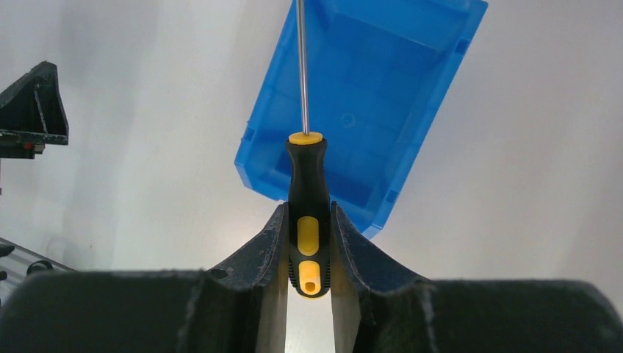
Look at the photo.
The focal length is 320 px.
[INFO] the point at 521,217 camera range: 364 millimeters.
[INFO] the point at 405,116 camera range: 372 millimeters.
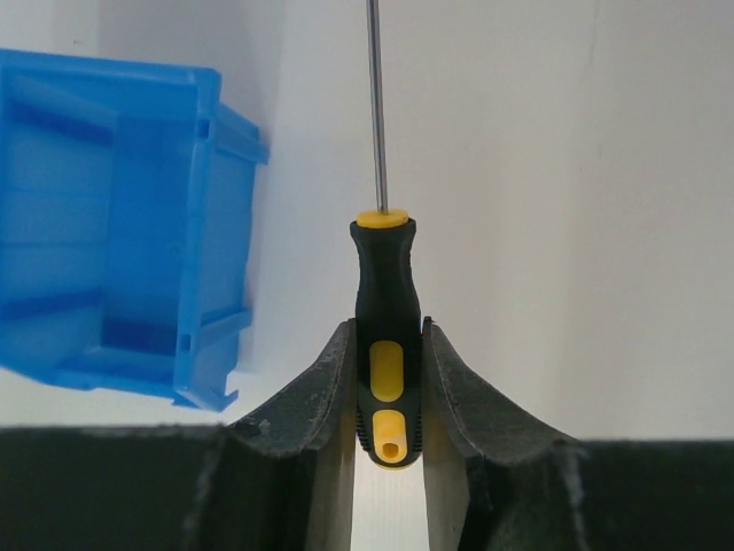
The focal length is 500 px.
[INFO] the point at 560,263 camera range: 390 millimeters.
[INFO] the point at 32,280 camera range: 369 millimeters.
